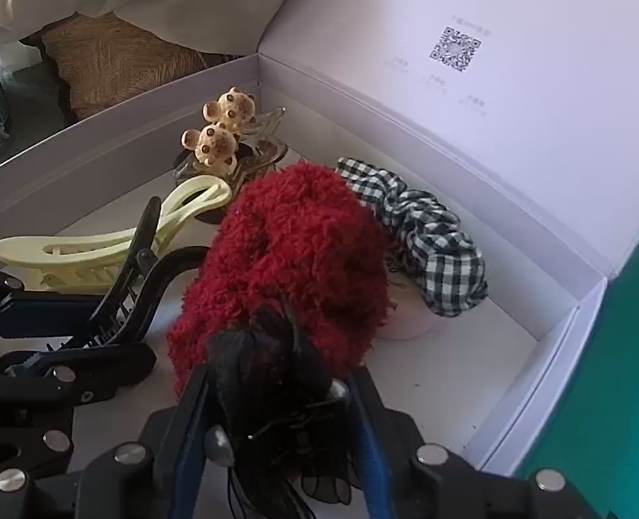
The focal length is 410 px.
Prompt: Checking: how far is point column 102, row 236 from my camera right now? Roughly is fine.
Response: Depth: 17 centimetres.

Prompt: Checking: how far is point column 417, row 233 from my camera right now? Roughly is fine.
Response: Depth: 14 centimetres.

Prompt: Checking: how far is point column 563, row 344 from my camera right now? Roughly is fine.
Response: Depth: 13 centimetres.

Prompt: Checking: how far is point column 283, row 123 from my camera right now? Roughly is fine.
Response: Depth: 24 centimetres.

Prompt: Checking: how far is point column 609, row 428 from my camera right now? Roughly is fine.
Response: Depth: 15 centimetres.

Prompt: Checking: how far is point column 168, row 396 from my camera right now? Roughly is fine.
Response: Depth: 15 centimetres.

